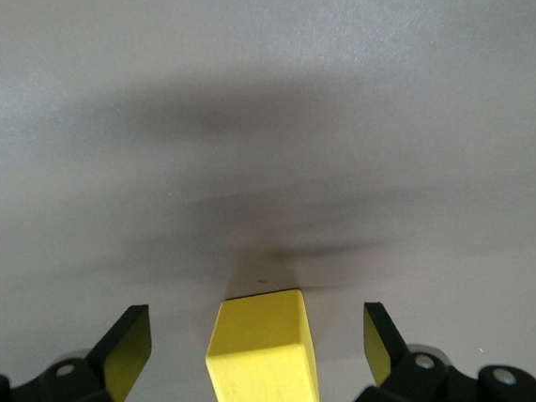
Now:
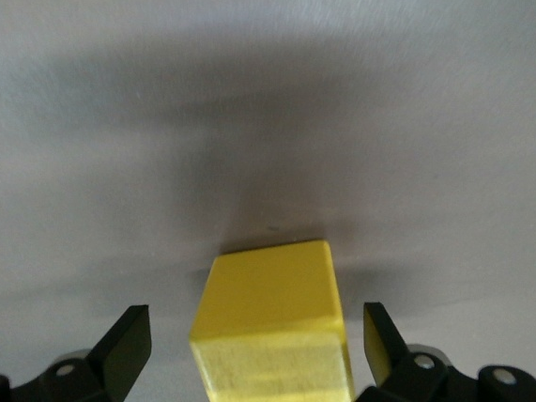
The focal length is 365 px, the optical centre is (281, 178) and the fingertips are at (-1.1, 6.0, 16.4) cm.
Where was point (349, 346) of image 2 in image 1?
[316, 366]
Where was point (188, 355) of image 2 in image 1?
[204, 373]
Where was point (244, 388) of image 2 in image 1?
[242, 393]
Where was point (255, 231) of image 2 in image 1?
[250, 283]
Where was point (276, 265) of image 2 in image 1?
[264, 308]
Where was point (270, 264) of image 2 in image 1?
[261, 307]
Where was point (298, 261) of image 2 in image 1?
[279, 305]
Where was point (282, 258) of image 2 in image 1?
[269, 303]
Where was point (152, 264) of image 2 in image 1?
[176, 307]
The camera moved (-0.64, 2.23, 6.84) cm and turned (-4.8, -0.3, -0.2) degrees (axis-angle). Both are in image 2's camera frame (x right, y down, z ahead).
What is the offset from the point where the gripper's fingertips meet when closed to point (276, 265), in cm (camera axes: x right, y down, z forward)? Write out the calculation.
Same point in image 1: (264, 308)
Lens distortion: small, but the shift is too small to rely on once the turn is undone
Depth ~ 14.6 cm
Right of the camera = (x - centre x) * depth / focal length = (276 - 281) * 14.6 / 365 = -0.2 cm
Down from the camera = (y - centre y) * depth / focal length = (265 - 178) * 14.6 / 365 = 3.5 cm
From the fingertips = (right, down, depth) - fingertips = (-0.2, 3.5, 14.6) - (-1.1, 6.0, 16.4) = (0.9, -2.5, -1.8) cm
Between the fingers? no
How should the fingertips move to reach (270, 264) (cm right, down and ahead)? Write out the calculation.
Same point in image 1: (261, 307)
Lens distortion: small
With the camera's turn undone = (261, 307) rotated by (4.8, 0.3, 0.2) degrees = (263, 273)
Parallax in y = 273 - 264 = 9 px, too small to triangulate
Depth ~ 14.7 cm
Right of the camera = (x - centre x) * depth / focal length = (270 - 281) * 14.7 / 365 = -0.4 cm
Down from the camera = (y - centre y) * depth / focal length = (264 - 178) * 14.7 / 365 = 3.5 cm
From the fingertips = (right, down, depth) - fingertips = (-0.4, 3.5, 14.7) - (-1.1, 6.0, 16.4) = (0.7, -2.5, -1.7) cm
Between the fingers? no
